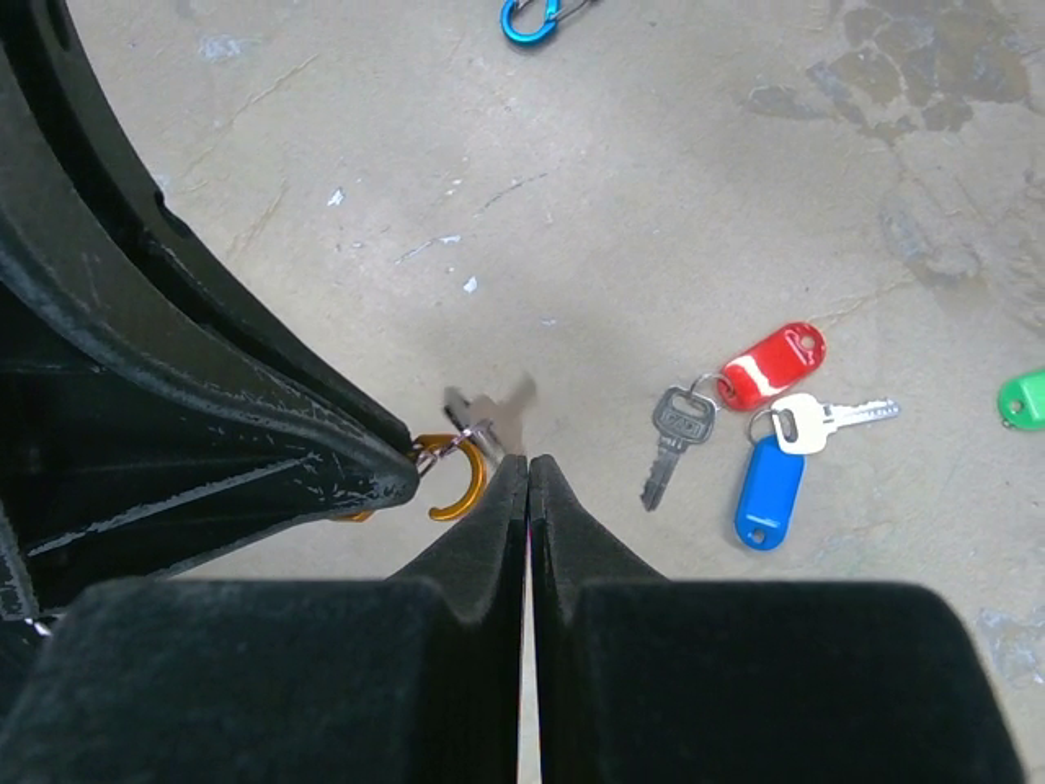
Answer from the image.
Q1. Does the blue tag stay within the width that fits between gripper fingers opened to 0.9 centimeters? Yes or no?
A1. No

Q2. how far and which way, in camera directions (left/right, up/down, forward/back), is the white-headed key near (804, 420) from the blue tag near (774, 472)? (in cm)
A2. right 1.3; up 2.1; forward 0.3

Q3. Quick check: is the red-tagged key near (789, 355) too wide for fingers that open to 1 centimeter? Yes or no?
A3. Yes

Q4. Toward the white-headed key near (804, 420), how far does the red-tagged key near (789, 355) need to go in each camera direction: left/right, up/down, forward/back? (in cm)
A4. right 0.6; down 2.7; forward 0.0

